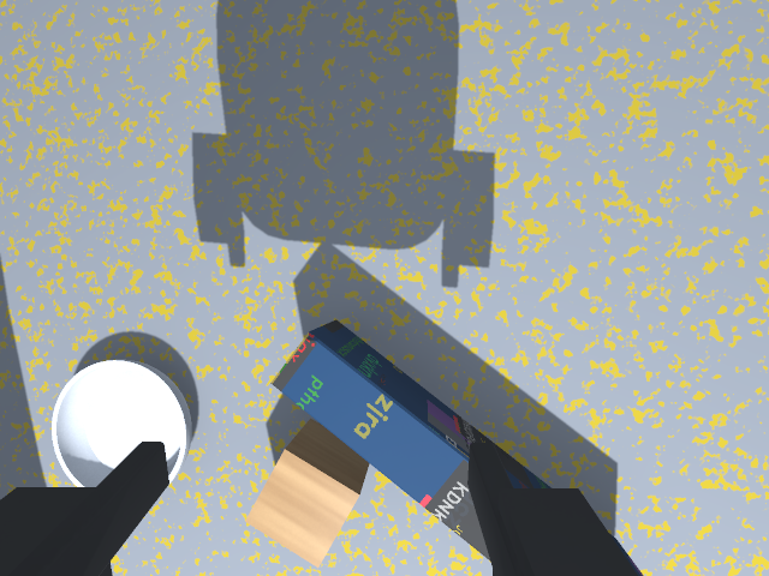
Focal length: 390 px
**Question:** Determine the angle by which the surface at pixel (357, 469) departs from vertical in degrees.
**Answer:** 0

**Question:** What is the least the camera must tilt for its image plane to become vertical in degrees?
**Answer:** 84

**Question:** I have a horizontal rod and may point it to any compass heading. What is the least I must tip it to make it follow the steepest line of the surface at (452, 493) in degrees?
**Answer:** 0

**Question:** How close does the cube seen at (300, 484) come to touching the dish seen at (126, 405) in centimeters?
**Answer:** 4.0

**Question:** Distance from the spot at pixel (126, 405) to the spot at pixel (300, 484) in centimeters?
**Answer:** 10.0

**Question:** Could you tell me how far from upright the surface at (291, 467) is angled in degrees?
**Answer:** 90

